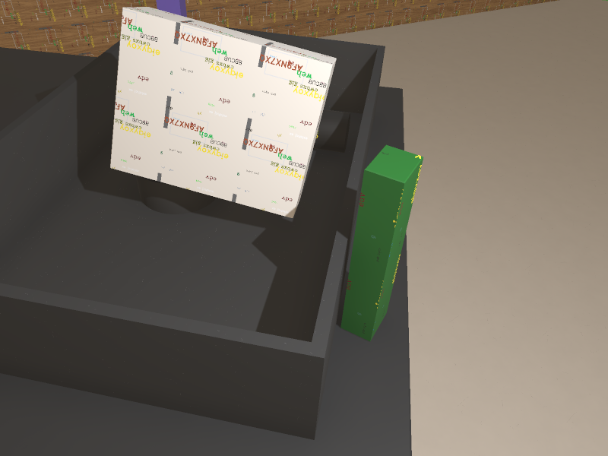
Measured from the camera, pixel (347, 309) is 20 inches away.
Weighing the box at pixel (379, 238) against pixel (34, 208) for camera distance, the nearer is the box at pixel (379, 238).
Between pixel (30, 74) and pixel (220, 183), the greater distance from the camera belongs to pixel (30, 74).
